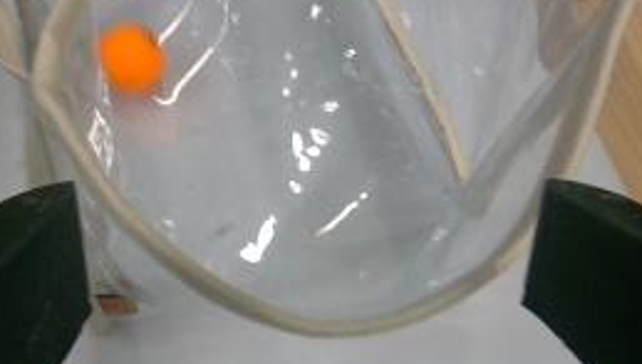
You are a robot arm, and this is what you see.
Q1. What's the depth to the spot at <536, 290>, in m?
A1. About 0.106m.

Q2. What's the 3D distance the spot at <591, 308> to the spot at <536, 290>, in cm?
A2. About 1.4cm.

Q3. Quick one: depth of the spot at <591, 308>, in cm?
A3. About 9.3cm.

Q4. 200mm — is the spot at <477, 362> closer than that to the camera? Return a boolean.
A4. False

